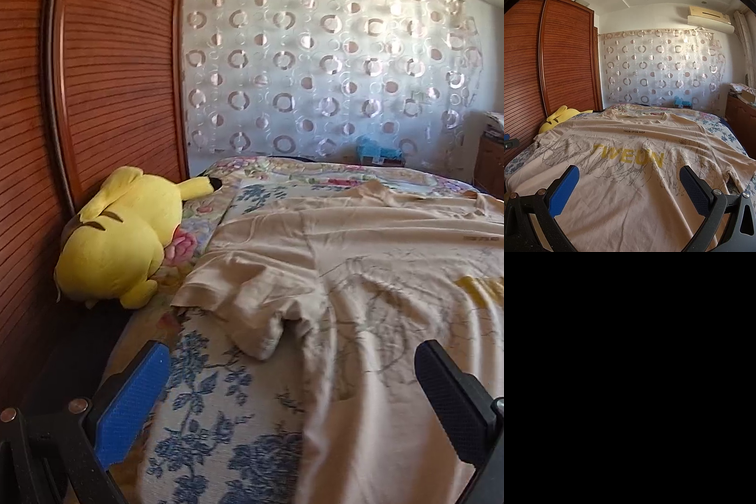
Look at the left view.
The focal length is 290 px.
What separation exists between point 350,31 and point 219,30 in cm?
91.9

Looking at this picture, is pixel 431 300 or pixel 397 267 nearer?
pixel 431 300

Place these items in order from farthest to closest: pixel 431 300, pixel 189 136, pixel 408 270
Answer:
1. pixel 189 136
2. pixel 408 270
3. pixel 431 300

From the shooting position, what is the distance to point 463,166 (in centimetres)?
185.0

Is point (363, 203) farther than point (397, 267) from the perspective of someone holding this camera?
Yes

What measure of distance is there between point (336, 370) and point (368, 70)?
7.112 ft

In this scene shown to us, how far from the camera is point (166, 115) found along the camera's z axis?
106.9cm

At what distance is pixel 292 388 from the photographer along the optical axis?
7.01 inches

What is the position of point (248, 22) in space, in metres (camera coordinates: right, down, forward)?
(-0.087, -1.615, 1.609)

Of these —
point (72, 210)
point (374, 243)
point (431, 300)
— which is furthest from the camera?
point (72, 210)

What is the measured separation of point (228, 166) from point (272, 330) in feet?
4.079

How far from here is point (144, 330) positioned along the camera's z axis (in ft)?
1.776

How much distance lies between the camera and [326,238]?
0.319m

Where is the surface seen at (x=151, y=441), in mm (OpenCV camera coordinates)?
(-67, 116, 149)

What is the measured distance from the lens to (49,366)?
0.461 meters

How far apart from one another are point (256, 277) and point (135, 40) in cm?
95.9

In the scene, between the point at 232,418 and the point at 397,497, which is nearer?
the point at 397,497

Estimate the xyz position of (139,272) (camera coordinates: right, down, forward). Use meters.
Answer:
(-0.237, 0.040, 0.585)

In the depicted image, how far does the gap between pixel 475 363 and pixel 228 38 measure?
2.248 m

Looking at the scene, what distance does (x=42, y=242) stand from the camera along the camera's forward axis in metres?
0.552

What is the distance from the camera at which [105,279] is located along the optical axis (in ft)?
1.741

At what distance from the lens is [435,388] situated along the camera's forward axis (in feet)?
0.252

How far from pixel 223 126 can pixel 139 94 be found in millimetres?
1307
